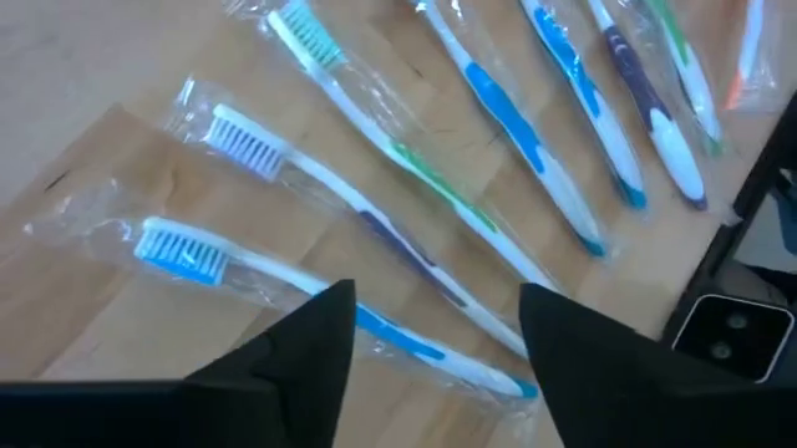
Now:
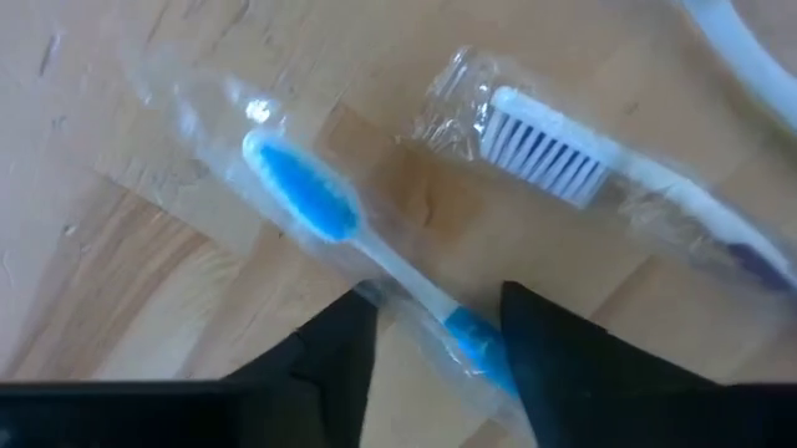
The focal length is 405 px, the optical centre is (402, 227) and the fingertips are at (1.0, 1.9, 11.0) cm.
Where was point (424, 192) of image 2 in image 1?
[172, 168]
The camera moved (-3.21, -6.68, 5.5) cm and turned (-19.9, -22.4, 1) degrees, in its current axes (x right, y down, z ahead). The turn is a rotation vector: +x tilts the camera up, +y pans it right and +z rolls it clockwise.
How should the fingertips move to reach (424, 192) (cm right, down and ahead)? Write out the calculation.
Same point in image 1: (172, 168)
Lens distortion: small
With the camera's turn undone = (172, 168) rotated by (19.9, 22.4, -1) degrees = (336, 31)
Parallax in y = 31 - 192 = -161 px
Pixels from centre = 31 - 227 = -196 px
Depth = (focal length * move down - pixels from centre * move ahead) / parallax = (405 * (-6.68) - (-196) * 5.5) / (-161) = (-2705.4 - (-1078)) / (-161) = -1627.4 / (-161) = 10.1 cm
Right of the camera = (x - centre x) * depth / focal length = (424 - 402) * 10.1 / 405 = 0.5 cm
Down from the camera = (y - centre y) * depth / focal length = (192 - 227) * 10.1 / 405 = -0.9 cm
From the fingertips = (right, down, depth) - fingertips = (0.5, -0.9, 10.1) - (1.0, 1.9, 11.0) = (-0.5, -2.8, -0.9) cm
Between the fingers? no
